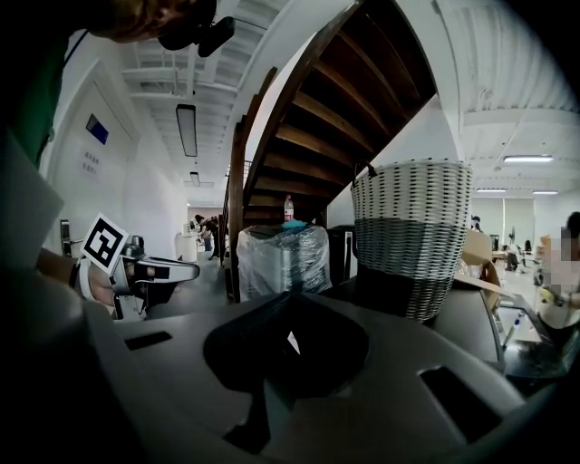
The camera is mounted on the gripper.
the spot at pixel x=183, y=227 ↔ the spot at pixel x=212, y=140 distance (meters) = 3.3
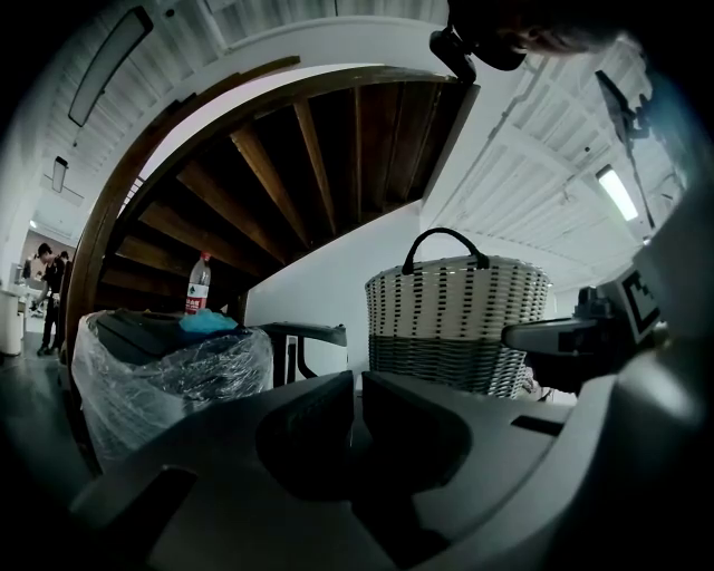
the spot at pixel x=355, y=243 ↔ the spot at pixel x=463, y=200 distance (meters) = 1.5
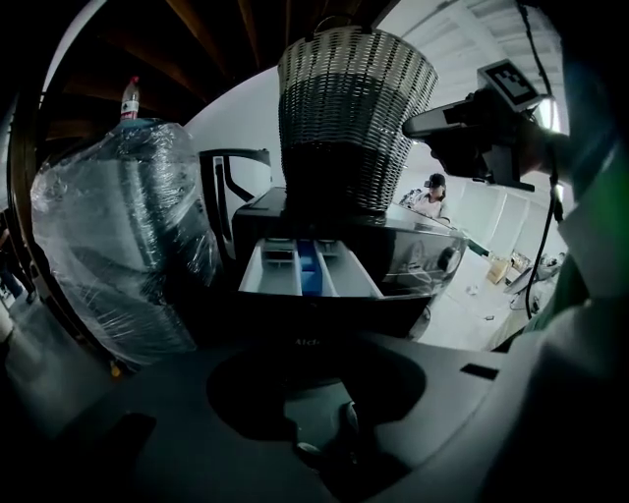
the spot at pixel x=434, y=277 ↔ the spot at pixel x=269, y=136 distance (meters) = 1.6
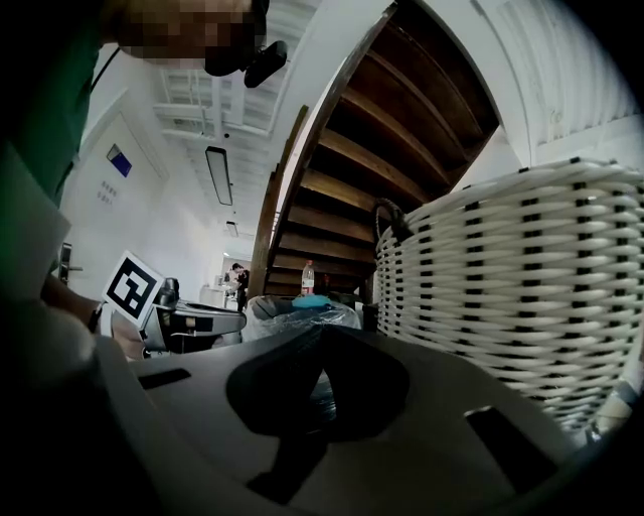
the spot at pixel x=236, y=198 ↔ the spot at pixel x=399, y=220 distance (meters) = 3.3
